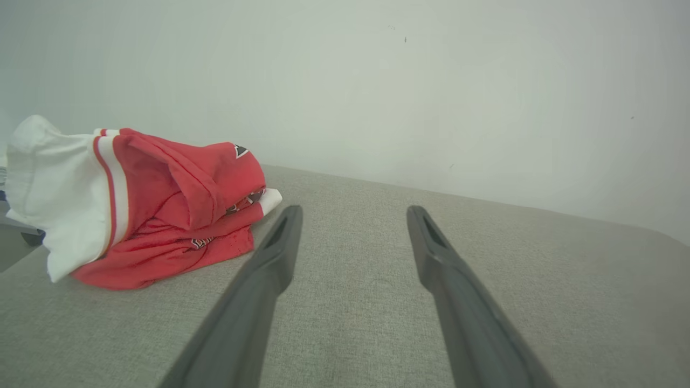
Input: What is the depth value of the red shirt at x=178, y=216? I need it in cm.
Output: Looks like 23.5 cm.
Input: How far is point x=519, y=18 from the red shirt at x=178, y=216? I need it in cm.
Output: Best guess: 67.2 cm.
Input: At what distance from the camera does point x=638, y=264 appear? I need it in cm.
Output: Around 36.0 cm.
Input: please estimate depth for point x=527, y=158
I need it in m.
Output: Its depth is about 0.634 m.
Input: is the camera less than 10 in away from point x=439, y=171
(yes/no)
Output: no
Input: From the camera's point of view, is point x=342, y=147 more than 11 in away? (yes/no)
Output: yes
